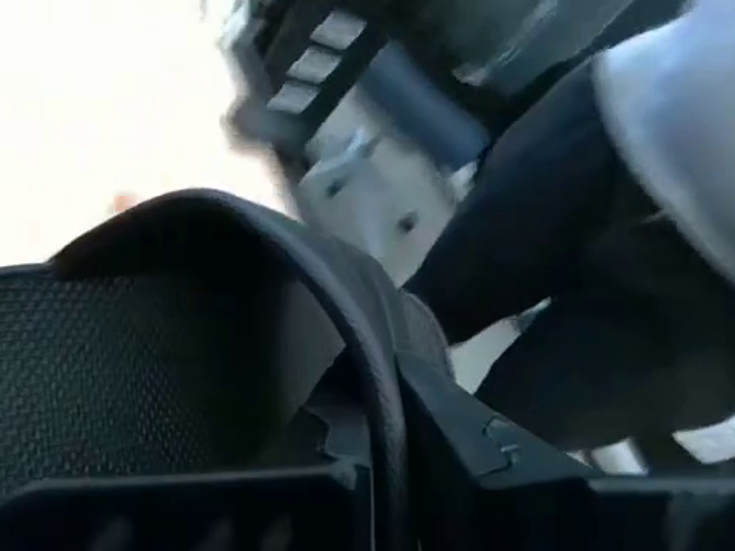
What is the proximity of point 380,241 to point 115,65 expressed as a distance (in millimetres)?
1436

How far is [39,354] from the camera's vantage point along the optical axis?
0.119 metres

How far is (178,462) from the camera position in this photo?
0.129 meters

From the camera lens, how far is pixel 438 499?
0.070m

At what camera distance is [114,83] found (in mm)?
238

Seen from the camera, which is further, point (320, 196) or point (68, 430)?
point (320, 196)

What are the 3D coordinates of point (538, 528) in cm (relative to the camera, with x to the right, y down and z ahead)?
(1.5, 2.2, 4.4)

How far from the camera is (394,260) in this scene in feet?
5.441

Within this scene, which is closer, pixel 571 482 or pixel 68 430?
pixel 571 482

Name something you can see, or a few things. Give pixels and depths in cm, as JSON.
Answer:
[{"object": "textured footbed", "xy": [26, 381], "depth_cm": 11.7}]

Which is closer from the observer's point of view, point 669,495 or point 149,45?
point 669,495

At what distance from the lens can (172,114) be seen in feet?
0.825

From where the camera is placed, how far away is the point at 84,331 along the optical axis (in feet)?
0.417

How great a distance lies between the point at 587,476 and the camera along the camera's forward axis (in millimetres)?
38

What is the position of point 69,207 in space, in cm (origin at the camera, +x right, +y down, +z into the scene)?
(-11.9, -2.7, 19.0)

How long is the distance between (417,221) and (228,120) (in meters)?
1.626

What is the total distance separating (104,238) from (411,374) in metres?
0.084

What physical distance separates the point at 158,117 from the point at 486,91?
1.336 meters
